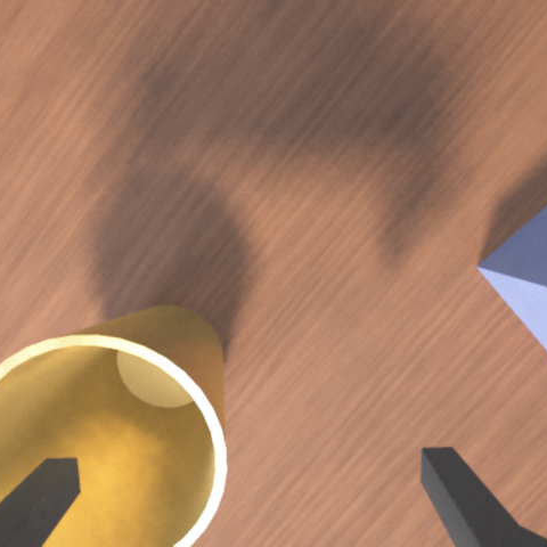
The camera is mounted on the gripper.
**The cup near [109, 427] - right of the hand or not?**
no

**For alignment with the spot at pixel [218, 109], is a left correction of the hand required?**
yes

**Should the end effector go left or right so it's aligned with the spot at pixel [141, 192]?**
left

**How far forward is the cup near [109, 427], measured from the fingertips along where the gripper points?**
6.4 cm

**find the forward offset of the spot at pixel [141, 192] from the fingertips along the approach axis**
9.4 cm

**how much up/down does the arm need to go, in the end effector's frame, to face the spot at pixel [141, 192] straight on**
up by 8.6 cm

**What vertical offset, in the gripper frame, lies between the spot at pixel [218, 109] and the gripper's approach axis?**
up by 12.5 cm

